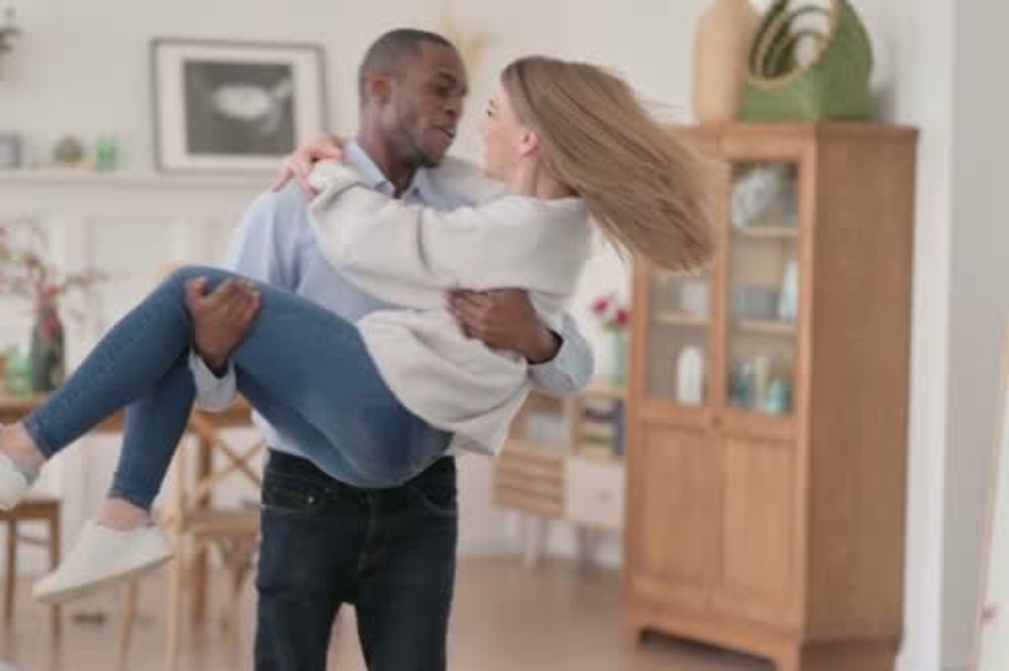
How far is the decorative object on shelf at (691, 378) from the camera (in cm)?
667.2
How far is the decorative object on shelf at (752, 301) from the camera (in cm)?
646.1
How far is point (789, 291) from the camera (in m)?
6.309
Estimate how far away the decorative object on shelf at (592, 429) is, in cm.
785.2
